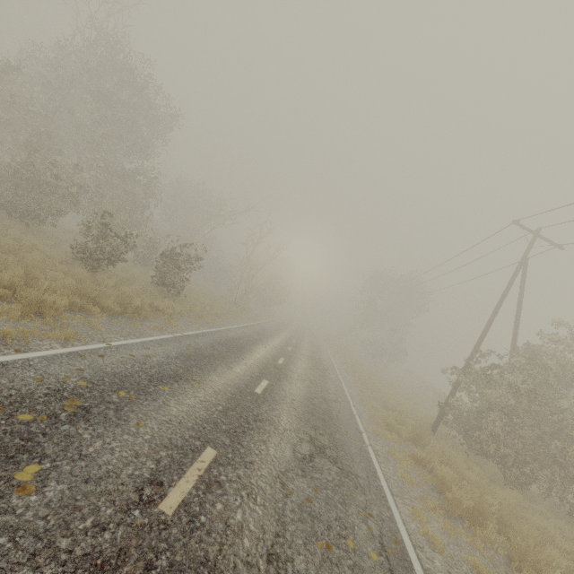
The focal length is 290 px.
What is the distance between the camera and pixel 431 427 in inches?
580

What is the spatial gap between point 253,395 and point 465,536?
568cm

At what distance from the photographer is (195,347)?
383 inches

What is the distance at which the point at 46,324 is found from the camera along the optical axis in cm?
677

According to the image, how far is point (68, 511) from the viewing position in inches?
107

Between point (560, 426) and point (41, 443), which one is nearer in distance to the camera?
point (41, 443)

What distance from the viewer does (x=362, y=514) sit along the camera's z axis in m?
4.96

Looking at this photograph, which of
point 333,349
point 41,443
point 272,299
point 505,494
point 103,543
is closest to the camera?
point 103,543

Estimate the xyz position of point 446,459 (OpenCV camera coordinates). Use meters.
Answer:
(5.57, 6.04, 10.04)

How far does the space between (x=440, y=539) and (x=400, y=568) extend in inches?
74.6

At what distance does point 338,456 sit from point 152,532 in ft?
15.9

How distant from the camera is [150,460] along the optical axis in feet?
12.5

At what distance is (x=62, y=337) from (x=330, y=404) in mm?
8574

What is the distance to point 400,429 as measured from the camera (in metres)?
11.9

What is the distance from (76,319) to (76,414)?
4.68 meters

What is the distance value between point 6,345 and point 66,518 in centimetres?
420

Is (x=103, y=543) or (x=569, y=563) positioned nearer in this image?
(x=103, y=543)

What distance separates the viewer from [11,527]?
94.0 inches

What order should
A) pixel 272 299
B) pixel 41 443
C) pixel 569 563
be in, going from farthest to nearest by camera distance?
1. pixel 272 299
2. pixel 569 563
3. pixel 41 443

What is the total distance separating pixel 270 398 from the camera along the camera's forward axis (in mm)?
8141

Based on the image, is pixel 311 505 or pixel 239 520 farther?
pixel 311 505

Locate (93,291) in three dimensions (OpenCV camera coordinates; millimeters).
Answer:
(-6224, 130, 9242)
